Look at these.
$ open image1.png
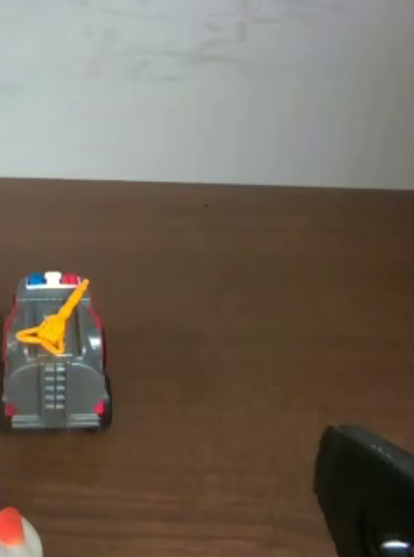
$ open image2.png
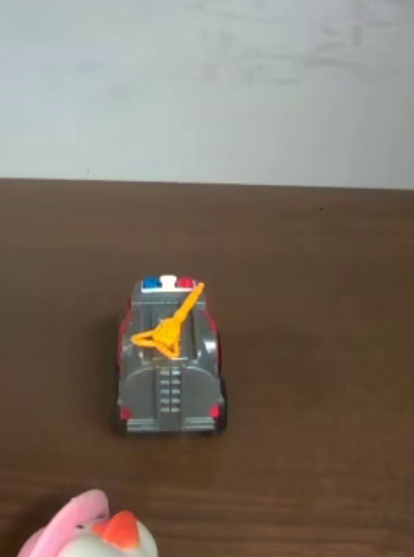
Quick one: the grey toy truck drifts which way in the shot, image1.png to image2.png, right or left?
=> right
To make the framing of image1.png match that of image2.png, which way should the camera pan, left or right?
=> left
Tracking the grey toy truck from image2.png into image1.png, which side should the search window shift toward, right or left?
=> left
